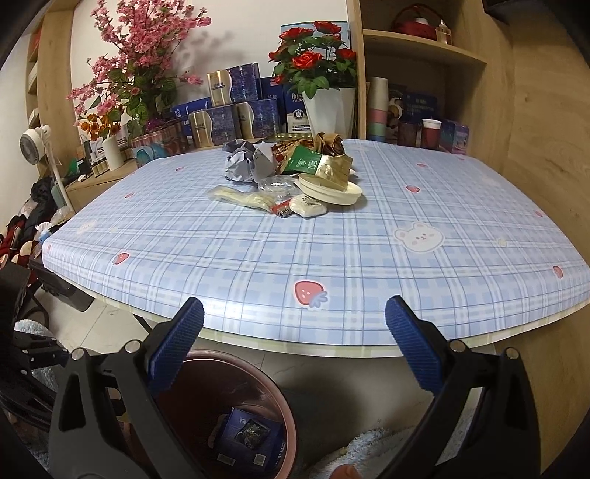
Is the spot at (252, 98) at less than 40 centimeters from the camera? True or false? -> False
